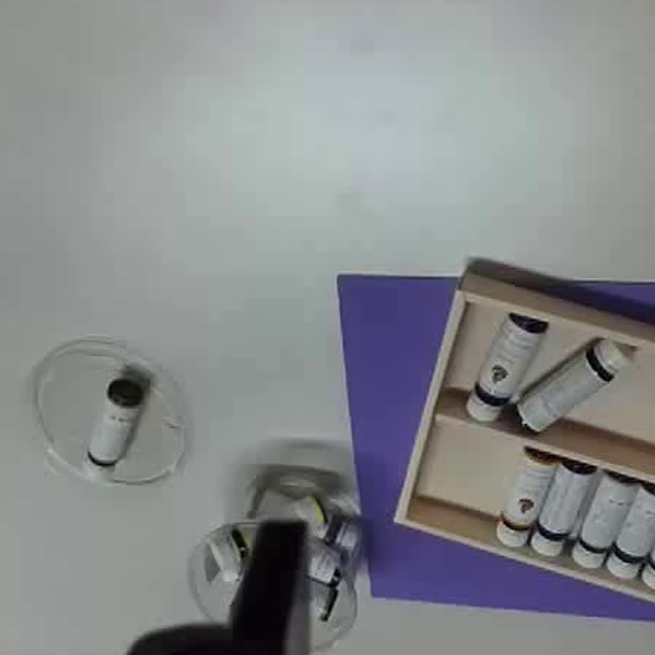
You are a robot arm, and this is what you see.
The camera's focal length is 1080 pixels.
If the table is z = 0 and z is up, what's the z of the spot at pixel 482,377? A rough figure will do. 24 millimetres
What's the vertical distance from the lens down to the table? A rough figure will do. 590 millimetres
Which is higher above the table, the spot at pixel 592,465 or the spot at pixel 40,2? The spot at pixel 592,465
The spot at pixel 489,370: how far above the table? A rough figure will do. 25 millimetres
